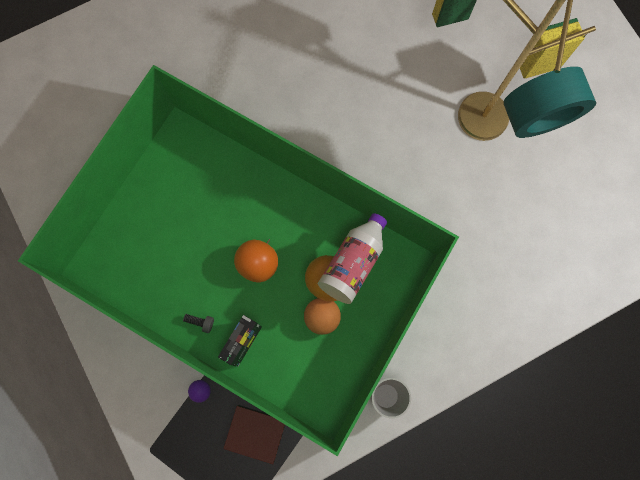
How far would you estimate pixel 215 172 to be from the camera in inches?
49.11

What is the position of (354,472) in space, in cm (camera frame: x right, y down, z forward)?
(10.8, 72.5, 200.1)

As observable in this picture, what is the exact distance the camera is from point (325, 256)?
1.12m

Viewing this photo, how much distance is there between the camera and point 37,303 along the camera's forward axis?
162.7 centimetres

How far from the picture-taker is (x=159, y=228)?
1224 millimetres

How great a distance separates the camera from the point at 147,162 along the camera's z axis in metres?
1.25

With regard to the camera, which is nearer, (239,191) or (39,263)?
(39,263)

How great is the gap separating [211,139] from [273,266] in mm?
298

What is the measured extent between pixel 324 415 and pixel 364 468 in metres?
0.94

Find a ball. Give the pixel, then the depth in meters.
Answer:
[322, 316], 1.128 meters

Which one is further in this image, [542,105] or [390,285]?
[390,285]

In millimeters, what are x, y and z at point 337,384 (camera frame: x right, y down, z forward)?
(32, 263, 1170)

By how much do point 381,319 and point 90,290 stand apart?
0.55m

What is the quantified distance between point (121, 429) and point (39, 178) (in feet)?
1.66

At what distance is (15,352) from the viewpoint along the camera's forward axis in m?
1.36

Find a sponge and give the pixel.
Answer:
(549, 54)

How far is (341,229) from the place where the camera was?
4.026 ft

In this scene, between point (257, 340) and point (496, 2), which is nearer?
point (257, 340)

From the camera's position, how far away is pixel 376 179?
1250 mm
